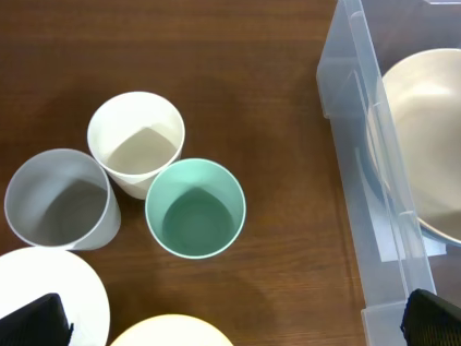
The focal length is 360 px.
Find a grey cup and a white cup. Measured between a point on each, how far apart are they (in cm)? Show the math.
Grey cup: at (60, 203), depth ≈ 32.3 cm
White cup: at (135, 126), depth ≈ 32.9 cm
Offset across the image ≈ 9.9 cm
Depth offset = 32.9 - 32.3 = 0.6 cm
Straight-line distance = √(offset across the image² + depth offset²) = √(9.9² + 0.6²) = 9.9 cm
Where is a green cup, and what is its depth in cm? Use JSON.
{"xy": [196, 200], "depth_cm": 34.4}
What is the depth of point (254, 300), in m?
0.331
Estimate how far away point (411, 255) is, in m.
0.222
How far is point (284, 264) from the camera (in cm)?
34.5
